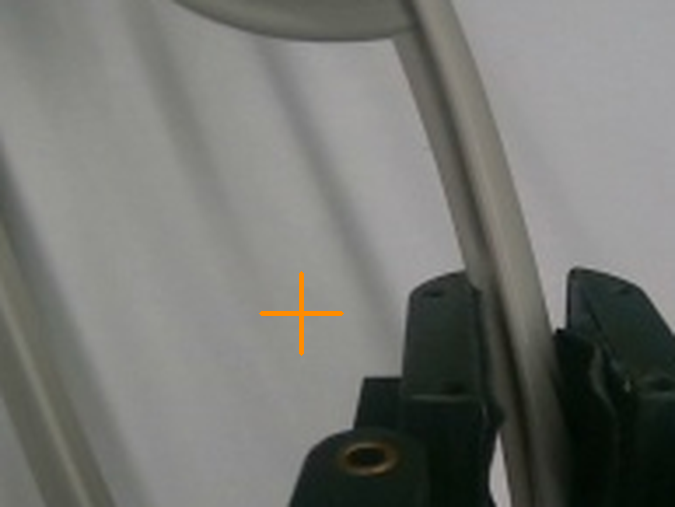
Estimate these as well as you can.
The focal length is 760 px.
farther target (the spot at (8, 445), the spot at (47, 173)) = the spot at (47, 173)
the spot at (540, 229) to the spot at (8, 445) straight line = 173 mm
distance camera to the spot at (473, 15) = 302 mm
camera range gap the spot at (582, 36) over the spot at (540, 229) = 64 mm
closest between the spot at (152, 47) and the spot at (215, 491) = the spot at (215, 491)
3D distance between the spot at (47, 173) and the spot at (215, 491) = 91 mm
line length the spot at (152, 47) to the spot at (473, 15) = 130 mm
